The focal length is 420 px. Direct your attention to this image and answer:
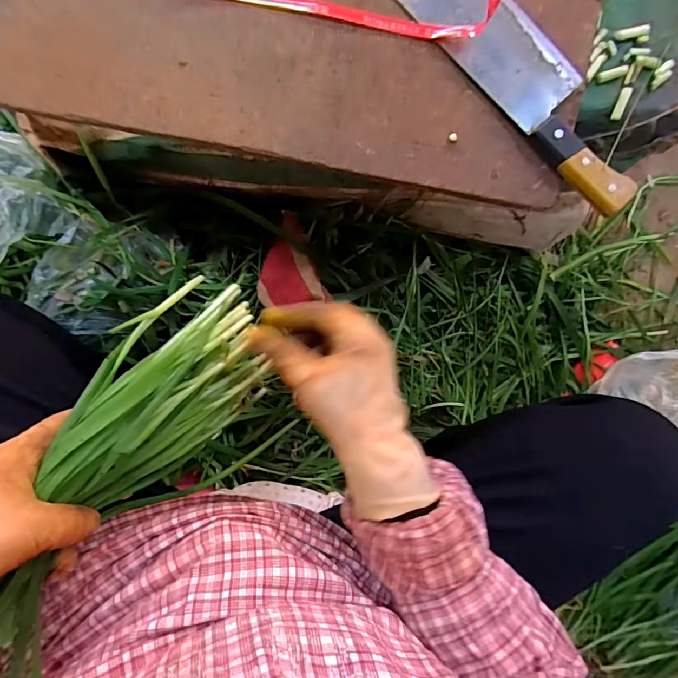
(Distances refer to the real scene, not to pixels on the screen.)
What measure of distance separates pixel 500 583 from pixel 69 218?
0.53m

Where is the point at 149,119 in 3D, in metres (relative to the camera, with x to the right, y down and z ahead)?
(-0.173, -0.193, 0.383)

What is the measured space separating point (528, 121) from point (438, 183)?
89mm

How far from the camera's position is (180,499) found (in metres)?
0.35

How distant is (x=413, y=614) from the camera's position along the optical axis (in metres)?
0.29

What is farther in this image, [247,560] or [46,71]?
[46,71]

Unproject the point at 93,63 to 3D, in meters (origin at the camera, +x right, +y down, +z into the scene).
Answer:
(-0.221, -0.241, 0.381)

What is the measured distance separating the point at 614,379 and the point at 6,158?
79.7 centimetres

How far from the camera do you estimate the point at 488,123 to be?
1.323 ft

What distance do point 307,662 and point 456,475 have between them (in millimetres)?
177

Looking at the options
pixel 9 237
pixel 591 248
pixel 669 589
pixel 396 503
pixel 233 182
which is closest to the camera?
pixel 396 503

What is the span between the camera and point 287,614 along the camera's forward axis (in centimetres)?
24.1

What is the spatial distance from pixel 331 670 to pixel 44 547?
0.607ft

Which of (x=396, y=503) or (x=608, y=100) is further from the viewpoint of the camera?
(x=608, y=100)

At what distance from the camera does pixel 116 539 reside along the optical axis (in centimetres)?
29.5

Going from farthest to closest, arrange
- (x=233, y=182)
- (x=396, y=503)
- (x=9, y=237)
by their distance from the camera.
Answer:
(x=233, y=182)
(x=9, y=237)
(x=396, y=503)

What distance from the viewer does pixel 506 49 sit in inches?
15.86

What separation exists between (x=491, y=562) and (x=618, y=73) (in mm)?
434

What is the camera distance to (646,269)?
0.81 meters

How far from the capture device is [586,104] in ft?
1.41

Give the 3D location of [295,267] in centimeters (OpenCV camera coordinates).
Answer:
(-5.6, -8.1, 50.7)

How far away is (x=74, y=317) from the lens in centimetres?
46.7

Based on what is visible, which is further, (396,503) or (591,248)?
(591,248)
